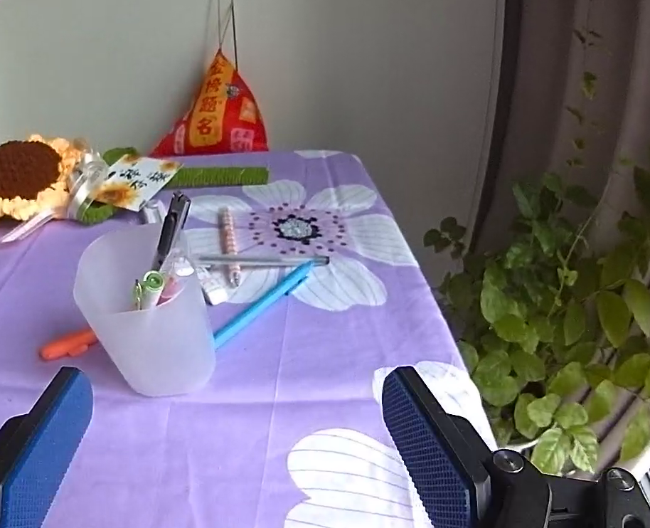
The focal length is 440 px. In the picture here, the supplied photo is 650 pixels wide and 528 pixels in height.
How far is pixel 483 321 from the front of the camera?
619 millimetres

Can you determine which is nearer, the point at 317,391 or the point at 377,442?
the point at 377,442

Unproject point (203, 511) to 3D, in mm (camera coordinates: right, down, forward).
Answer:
(-60, 136, 206)

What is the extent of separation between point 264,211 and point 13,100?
0.61m

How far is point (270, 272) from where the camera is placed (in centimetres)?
38.9

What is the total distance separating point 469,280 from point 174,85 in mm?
611

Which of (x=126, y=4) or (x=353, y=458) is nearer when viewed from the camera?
(x=353, y=458)

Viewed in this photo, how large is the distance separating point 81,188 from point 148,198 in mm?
76

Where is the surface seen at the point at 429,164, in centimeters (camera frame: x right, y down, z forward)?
(22.8, -20.8, 90.2)

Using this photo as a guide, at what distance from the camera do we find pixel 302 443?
249mm

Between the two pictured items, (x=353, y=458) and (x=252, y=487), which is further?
(x=353, y=458)

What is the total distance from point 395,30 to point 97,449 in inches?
31.08

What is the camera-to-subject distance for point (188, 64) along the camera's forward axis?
0.70 metres

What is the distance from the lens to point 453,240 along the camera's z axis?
73.2 cm

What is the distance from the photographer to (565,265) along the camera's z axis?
0.51m

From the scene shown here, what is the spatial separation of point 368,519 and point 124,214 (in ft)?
1.31

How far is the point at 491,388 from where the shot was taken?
56.4cm

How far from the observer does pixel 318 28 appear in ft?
2.31

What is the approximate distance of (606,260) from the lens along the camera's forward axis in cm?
53.4

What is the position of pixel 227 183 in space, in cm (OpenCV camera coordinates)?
(-11.8, -9.9, 51.9)

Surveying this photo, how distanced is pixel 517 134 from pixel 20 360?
0.95 metres

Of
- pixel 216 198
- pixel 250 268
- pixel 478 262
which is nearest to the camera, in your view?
pixel 250 268

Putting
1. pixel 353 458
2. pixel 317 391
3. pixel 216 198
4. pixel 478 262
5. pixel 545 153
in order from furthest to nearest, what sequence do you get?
pixel 545 153 > pixel 478 262 > pixel 216 198 > pixel 317 391 > pixel 353 458
